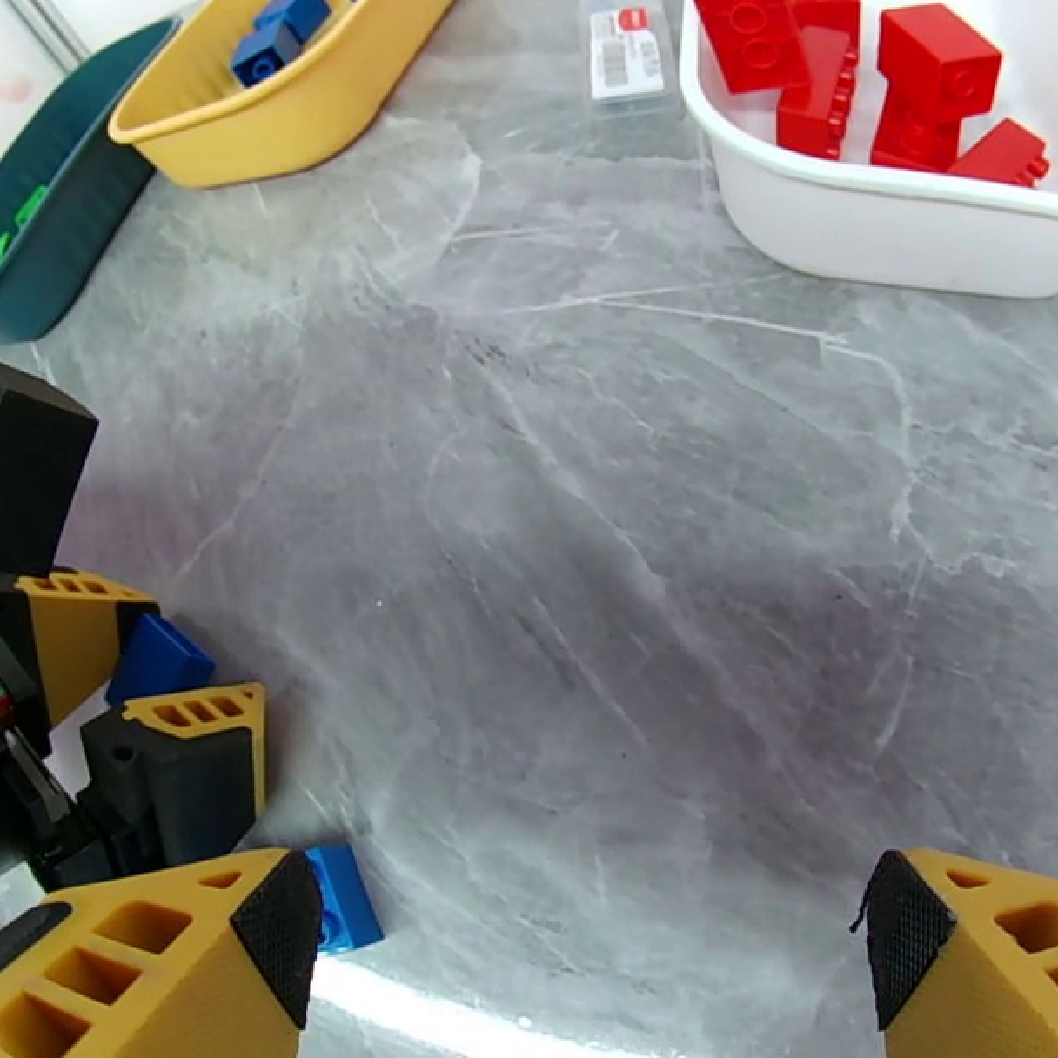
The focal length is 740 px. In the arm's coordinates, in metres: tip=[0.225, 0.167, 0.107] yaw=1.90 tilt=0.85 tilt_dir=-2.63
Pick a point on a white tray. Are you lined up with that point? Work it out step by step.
White tray: at (900, 235)
Spot straight below the gripper: (671, 844)
Gap right in the picture ≈ 0.082 m
Gap up in the picture ≈ 0.161 m
Picture right, in the arm's axes = (cos(yaw), sin(yaw)) = (cos(1.90), sin(1.90)) = (-0.323, 0.946)
Picture up, in the arm's axes = (-sin(yaw), cos(yaw)) = (-0.946, -0.323)
Move = gap right × picture right + gap up × picture up = 0.082 × (-0.323, 0.946) + 0.161 × (-0.946, -0.323) = (-0.179, 0.026) m
Goal = tip + move = (0.225, 0.167) + (-0.179, 0.026) = (0.046, 0.193) m
Length of the move = √((-0.179)² + 0.026²) = 0.181 m
Lined up (within 0.02 m)? 0.181 ≥ 0.02, so no
